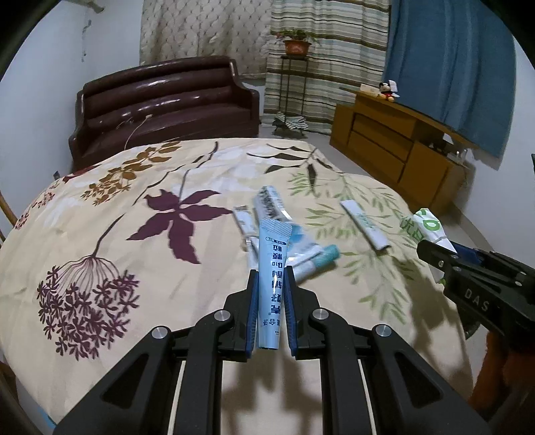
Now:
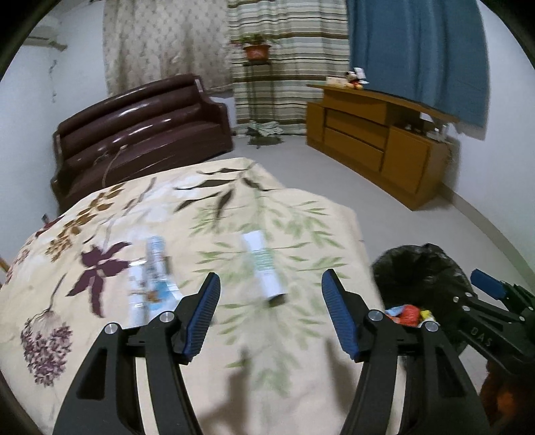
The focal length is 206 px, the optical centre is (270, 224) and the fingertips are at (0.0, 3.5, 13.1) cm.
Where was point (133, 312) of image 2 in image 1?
[257, 253]
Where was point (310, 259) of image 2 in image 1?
[395, 227]
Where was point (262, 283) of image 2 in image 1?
[372, 237]
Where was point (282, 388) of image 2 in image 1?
[401, 317]
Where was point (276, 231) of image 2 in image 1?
[365, 203]
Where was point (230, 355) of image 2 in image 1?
[357, 292]
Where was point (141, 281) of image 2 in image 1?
[253, 226]
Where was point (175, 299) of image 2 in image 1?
[308, 243]
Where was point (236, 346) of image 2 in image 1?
[360, 285]
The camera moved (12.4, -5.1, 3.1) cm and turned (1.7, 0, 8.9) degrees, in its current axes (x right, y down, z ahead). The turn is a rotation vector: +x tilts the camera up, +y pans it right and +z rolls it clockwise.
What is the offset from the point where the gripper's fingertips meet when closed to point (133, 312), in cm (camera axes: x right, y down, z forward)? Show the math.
Match in image 1: (257, 253)
Lens distortion: too large to triangulate
Estimated depth: about 15.7 cm
Right of the camera: about -13.6 cm
Down from the camera: about 8.7 cm
From the fingertips = (right, down, depth) - fingertips = (-13.6, 8.7, 15.7) - (0.0, 3.5, 13.1) = (-13.6, 5.2, 2.6) cm
Would the fingertips close on that exact spot? no
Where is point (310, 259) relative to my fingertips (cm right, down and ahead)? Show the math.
Match in image 1: (395, 227)
Lens distortion: too large to triangulate
Estimated depth: about 20.7 cm
Right of the camera = (x - centre x) * depth / focal length = (310 - 270) * 20.7 / 206 = 4.0 cm
Down from the camera = (y - centre y) * depth / focal length = (259 - 224) * 20.7 / 206 = 3.5 cm
From the fingertips = (right, down, depth) - fingertips = (4.0, 3.5, 20.7) - (0.0, 3.5, 13.1) = (4.0, 0.0, 7.6) cm
Would the fingertips close on that exact spot? no
